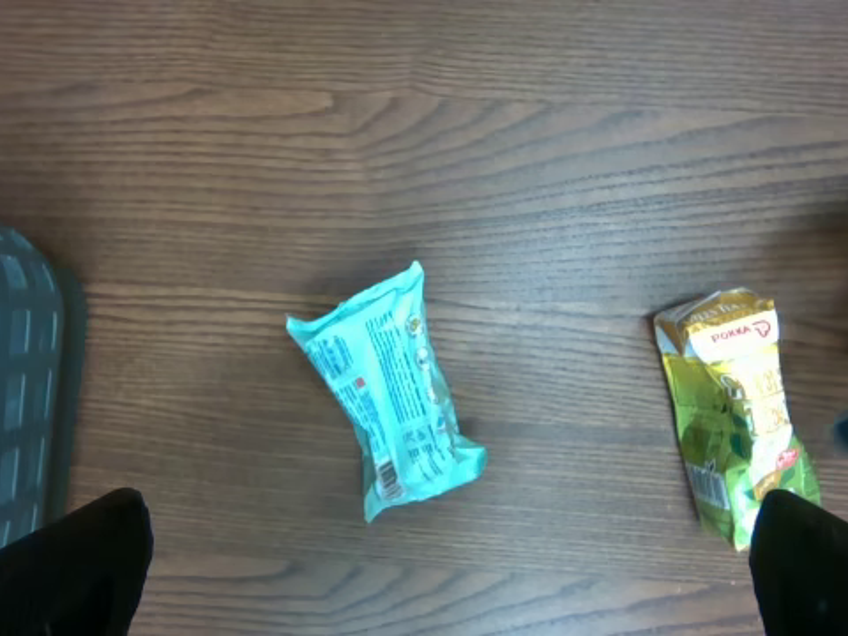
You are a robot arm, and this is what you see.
If the gripper were to line up with the packet located at (x=364, y=345), would it shift left or right?
Answer: Left.
fingertips to the packet located at (x=364, y=345), forward component along the tool axis only?
Answer: 20.6cm.
